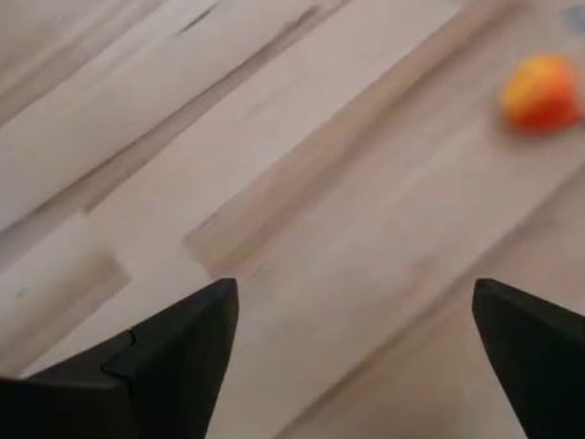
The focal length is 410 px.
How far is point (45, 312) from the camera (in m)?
0.187
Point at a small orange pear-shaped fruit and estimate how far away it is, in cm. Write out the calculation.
Position in the image: (542, 108)
Edge pixels: (534, 57), (546, 132)
Apparent span = sqrt((546 - 534)^2 + (132 - 57)^2) = 76 px
Real span ≈ 3.1 cm
Distance from the camera = focal length * real span / apparent span = 410 * 3.1 / 76 = 16.7 cm
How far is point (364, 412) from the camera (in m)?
0.165
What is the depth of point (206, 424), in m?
0.087
